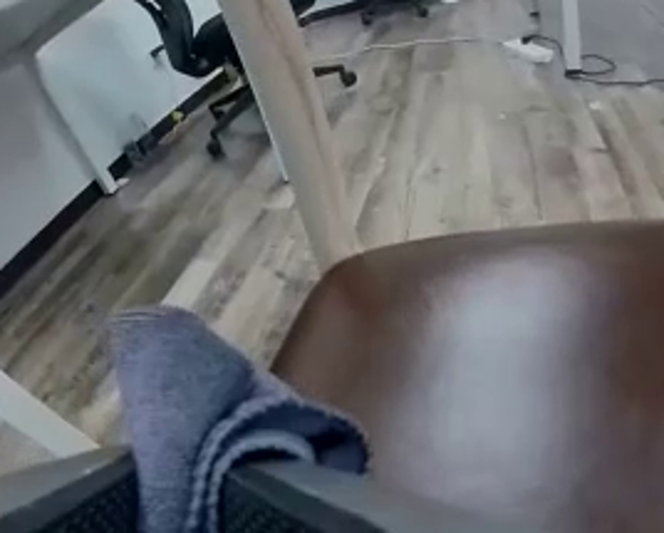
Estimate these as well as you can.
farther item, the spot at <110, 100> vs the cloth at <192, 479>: spot at <110, 100>
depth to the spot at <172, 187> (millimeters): 1313
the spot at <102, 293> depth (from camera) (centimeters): 92.6
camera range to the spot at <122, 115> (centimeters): 152.5
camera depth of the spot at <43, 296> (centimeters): 98.1
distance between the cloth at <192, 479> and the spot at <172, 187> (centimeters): 140.2
